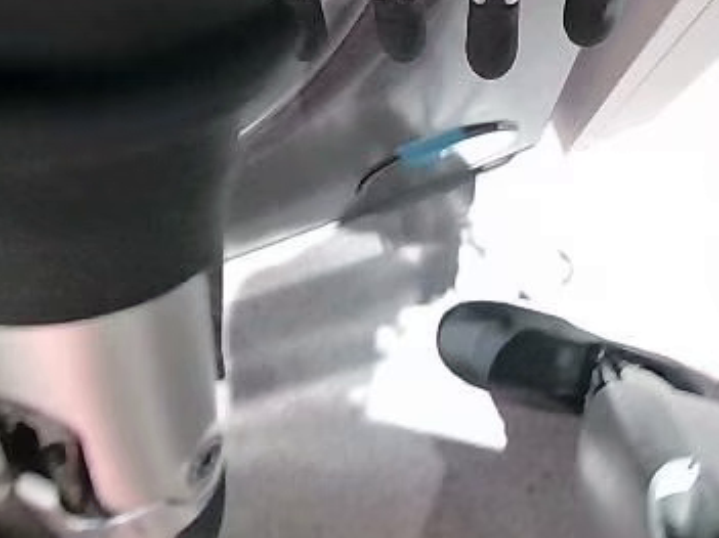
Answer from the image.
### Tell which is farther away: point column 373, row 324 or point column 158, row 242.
Point column 373, row 324

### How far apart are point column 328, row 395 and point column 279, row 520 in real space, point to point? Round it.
About 0.11 metres

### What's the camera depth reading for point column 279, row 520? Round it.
About 0.57 metres

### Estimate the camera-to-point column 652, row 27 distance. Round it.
About 0.29 metres

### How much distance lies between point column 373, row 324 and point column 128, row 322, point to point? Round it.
About 0.49 metres

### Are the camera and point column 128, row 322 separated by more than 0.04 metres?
Yes

